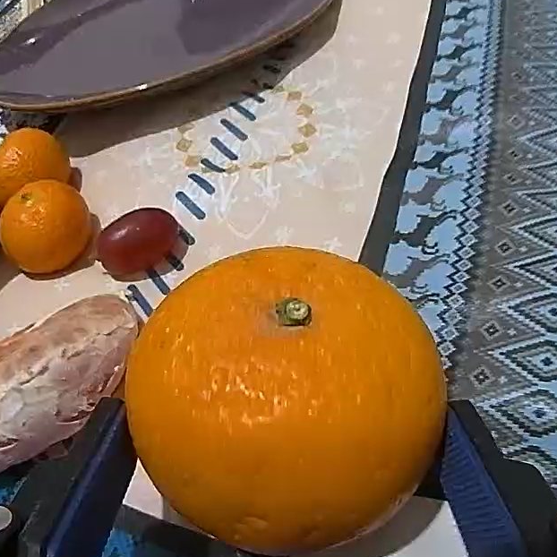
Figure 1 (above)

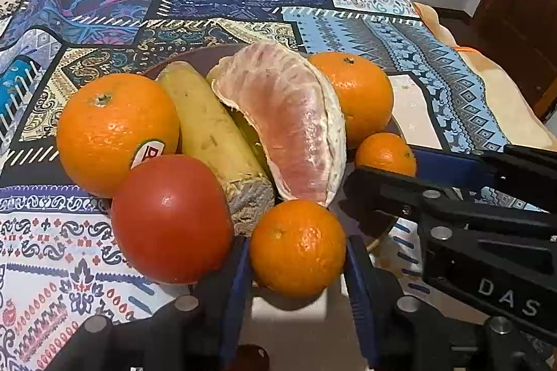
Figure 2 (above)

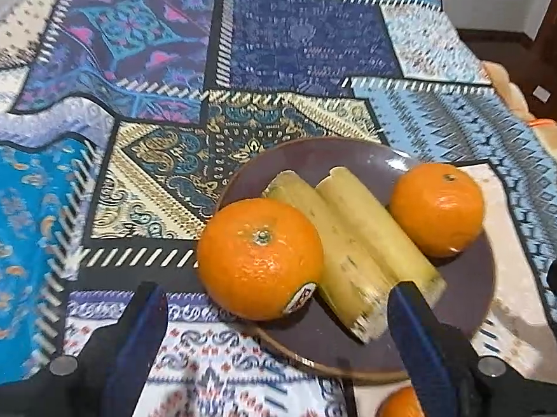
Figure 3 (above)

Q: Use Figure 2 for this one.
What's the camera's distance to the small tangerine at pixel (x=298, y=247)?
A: About 10.5 cm.
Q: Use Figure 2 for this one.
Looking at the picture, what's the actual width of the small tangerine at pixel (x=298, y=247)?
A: About 3.5 cm.
